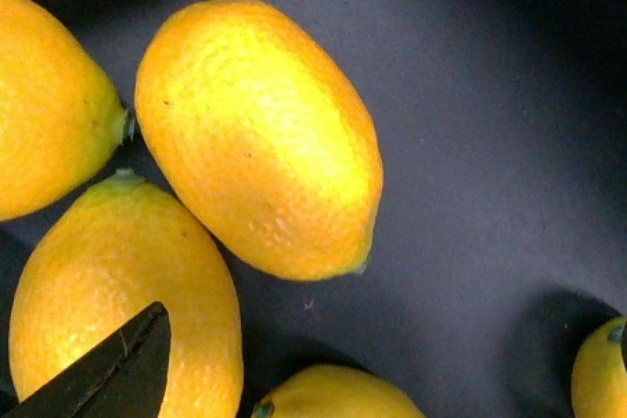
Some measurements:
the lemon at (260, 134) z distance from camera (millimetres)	123
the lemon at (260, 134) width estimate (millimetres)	50
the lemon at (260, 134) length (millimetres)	76
